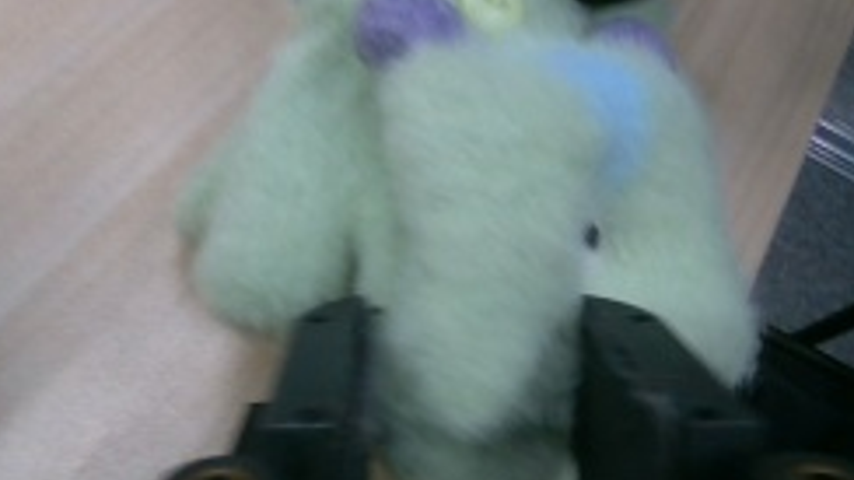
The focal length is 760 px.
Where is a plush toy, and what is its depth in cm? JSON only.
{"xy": [460, 169], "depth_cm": 9.0}
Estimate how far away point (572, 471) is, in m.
0.096
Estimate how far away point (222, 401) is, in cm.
12.6
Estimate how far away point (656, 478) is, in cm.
7.0
